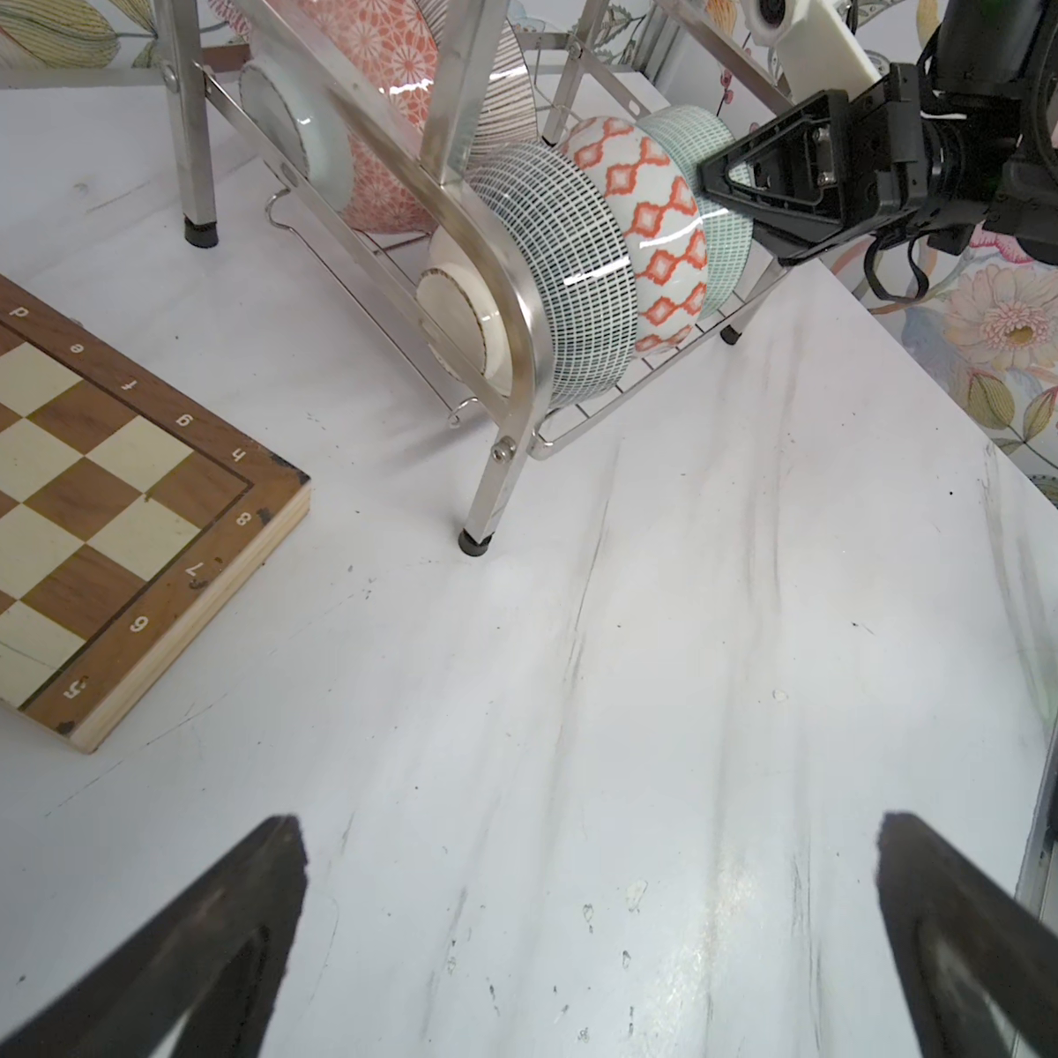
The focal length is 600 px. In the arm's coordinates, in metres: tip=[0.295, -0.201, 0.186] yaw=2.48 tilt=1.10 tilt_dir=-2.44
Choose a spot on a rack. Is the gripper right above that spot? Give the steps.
Rack: pixel (421, 160)
Where the gripper would land: (413, 909)
Error right in the image ≈ -0.052 m
Error up in the image ≈ 0.195 m
Image right, in the arm's axes = (cos(yaw), sin(yaw)) = (cos(2.48), sin(2.48)) = (-0.789, 0.614)
Image up, in the arm's axes = (-sin(yaw), cos(yaw)) = (-0.614, -0.789)
Move = error right · image right + error up · image up = -0.052 · (-0.789, 0.614) + 0.195 · (-0.614, -0.789) = (-0.079, -0.186) m
Goal = tip + move = (0.295, -0.201) + (-0.079, -0.186) = (0.216, -0.387) m
Distance to move = √((-0.079)² + (-0.186)²) = 0.202 m
Lined up (within 0.02 m)? 0.202 ≥ 0.02, so no
